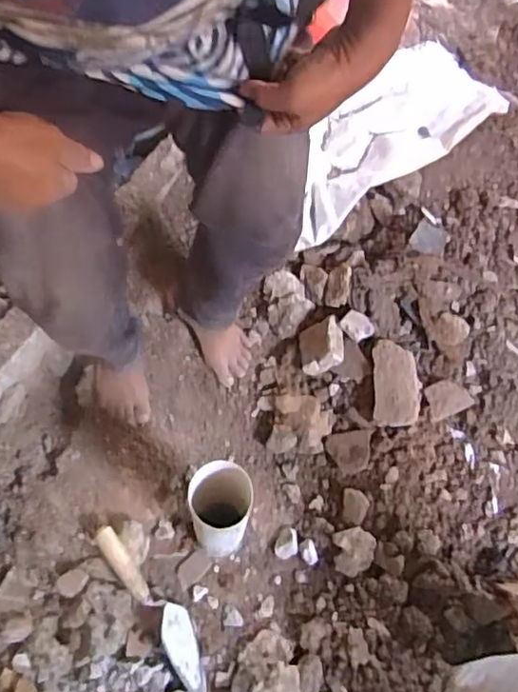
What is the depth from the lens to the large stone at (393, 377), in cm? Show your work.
Edge pixels: (391, 340), (393, 427)
Real size across the line of sight: about 16.1 cm
Apparent size = sqrt((393 - 391)^2 + (427 - 340)^2) = 87 px
Focal length: about 600 px
Distance = focal length * real size / apparent size = 600 * 16.1 / 87 = 111.0 cm
